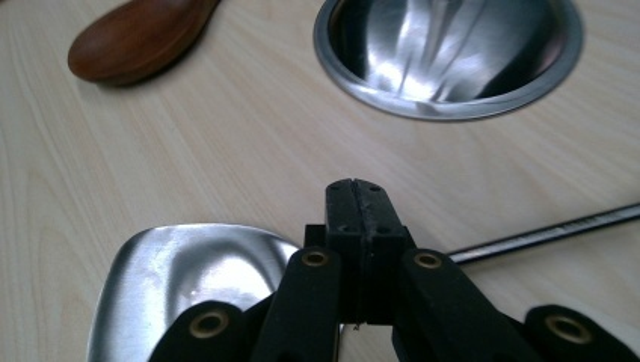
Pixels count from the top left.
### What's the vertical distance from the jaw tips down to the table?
The tool tip's height over the table is 3.2 centimetres.

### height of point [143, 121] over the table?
Measured up from the table, point [143, 121] is at 0.0 centimetres.

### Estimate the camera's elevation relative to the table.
The camera is 13.4 centimetres above the table.

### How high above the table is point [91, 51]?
Measured up from the table, point [91, 51] is at 1.8 centimetres.

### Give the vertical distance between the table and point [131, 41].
Measured up from the table, point [131, 41] is at 1.6 centimetres.

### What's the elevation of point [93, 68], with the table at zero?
Relative to the table, the height of point [93, 68] is 1.6 centimetres.

